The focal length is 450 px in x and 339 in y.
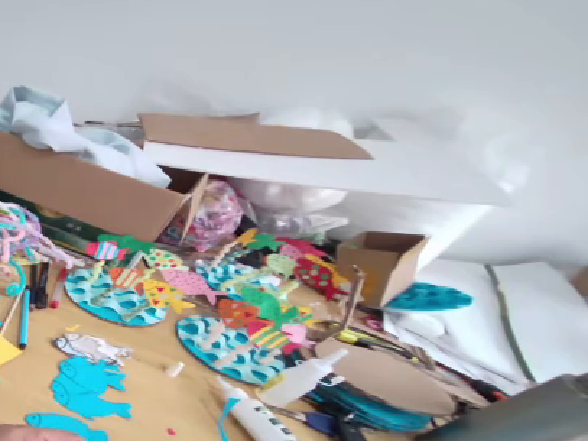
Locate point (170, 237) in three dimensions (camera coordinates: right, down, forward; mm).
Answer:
(-175, 26, 820)

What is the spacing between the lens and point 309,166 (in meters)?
0.857

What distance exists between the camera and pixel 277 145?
35.24 inches

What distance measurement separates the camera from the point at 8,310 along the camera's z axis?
1.419 ft

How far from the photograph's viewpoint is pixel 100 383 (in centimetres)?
41.8

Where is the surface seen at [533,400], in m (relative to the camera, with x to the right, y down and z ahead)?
(0.209, 0.237, 0.612)

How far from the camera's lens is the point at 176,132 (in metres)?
0.833

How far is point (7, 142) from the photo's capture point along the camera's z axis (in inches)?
22.05

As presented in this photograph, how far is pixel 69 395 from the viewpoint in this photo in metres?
0.377

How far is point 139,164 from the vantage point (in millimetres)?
660

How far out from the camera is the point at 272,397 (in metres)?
0.549
